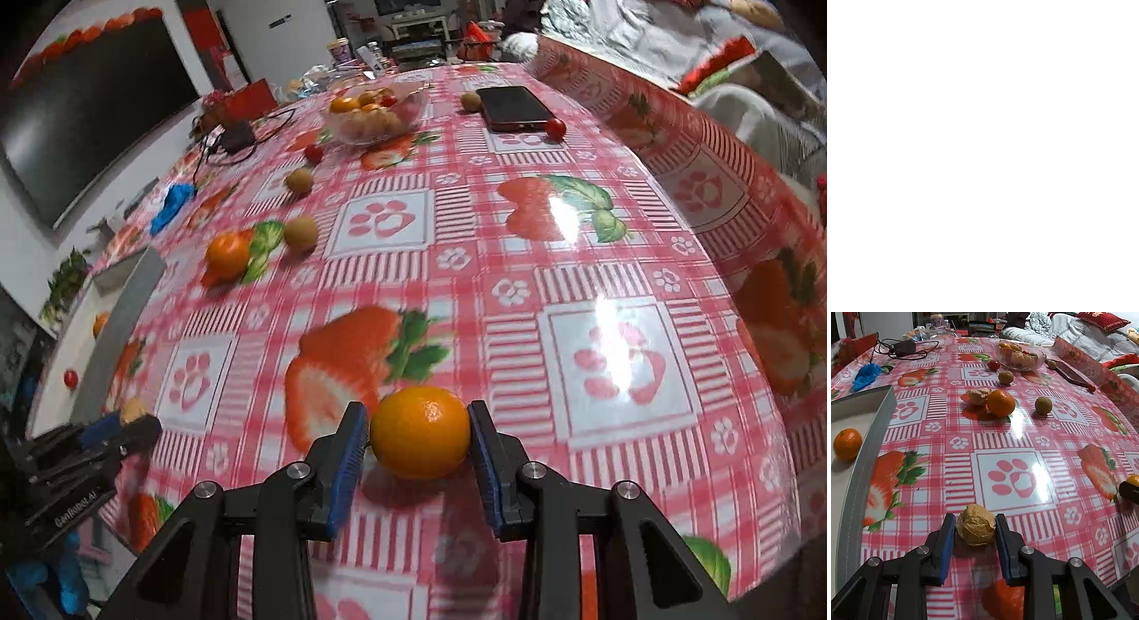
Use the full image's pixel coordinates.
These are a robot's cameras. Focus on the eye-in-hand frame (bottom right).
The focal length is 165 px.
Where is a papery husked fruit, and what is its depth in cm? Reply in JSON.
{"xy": [975, 524], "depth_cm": 10.2}
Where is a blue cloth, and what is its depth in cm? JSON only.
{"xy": [867, 377], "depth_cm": 26.4}
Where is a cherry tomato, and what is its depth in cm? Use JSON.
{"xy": [993, 365], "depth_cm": 27.3}
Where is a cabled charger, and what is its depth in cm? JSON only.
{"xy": [903, 347], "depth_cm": 34.6}
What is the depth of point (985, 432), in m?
0.18
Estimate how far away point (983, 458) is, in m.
0.16
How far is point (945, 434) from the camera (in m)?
0.17
